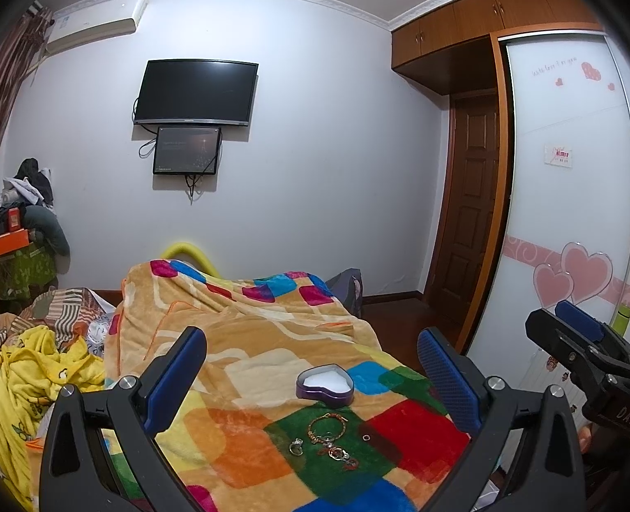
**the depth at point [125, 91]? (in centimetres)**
98.7

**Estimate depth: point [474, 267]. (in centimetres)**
173.1

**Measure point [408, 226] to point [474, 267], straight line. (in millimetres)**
681

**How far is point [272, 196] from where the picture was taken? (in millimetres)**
1586

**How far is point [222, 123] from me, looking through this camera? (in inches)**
50.0

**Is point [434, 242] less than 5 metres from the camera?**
Yes

